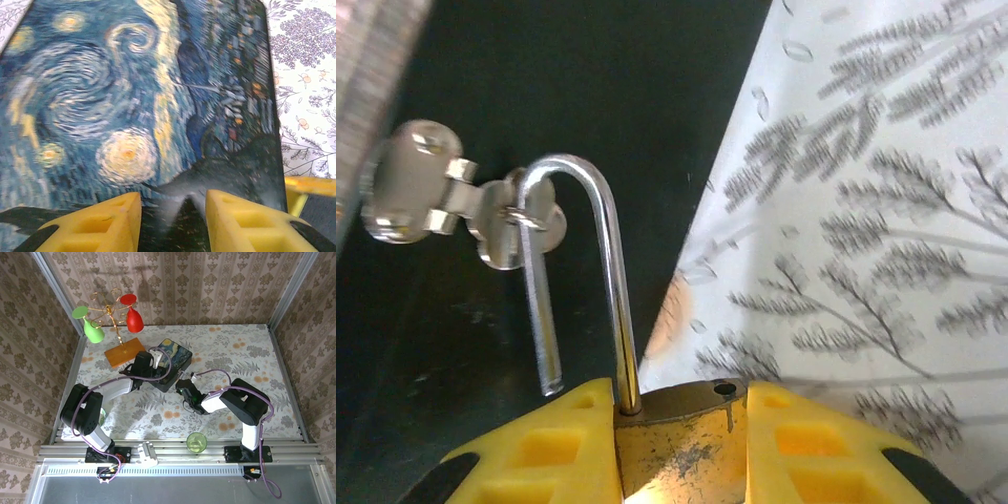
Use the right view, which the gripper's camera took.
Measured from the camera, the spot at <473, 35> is 8 centimetres away.
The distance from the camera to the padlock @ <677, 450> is 8 centimetres.
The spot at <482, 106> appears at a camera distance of 8 centimetres.
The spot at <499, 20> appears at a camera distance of 8 centimetres.
